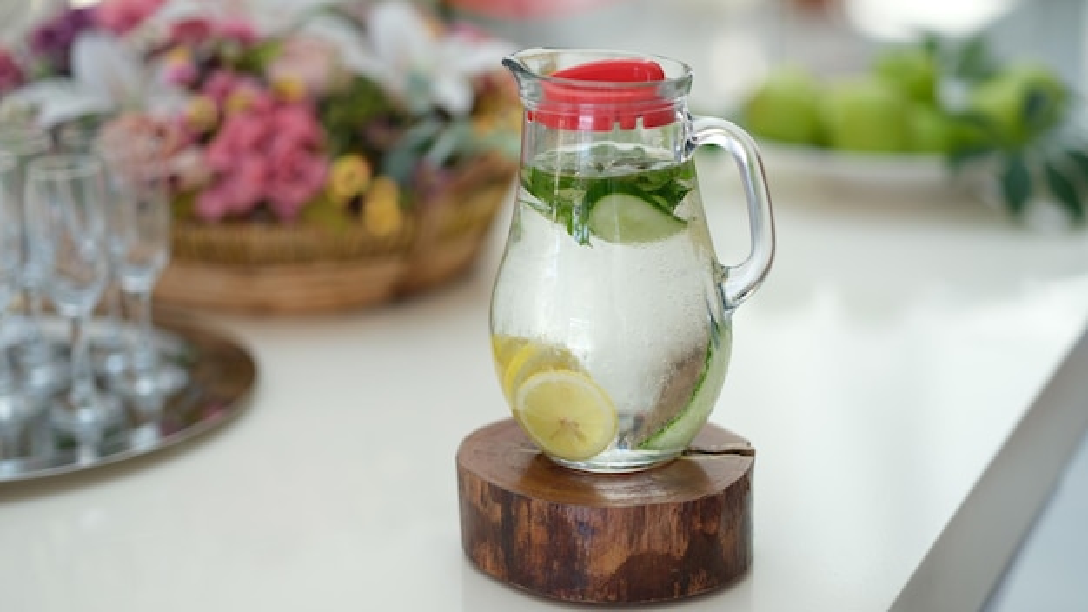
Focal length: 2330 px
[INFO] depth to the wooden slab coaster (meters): 1.3
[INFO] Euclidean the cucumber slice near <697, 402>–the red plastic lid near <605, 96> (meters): 0.2
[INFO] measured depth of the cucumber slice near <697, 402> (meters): 1.3
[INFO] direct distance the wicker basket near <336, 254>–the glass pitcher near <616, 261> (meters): 0.6
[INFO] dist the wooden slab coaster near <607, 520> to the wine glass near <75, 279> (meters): 0.5
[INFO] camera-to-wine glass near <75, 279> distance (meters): 1.6
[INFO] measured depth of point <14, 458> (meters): 1.5
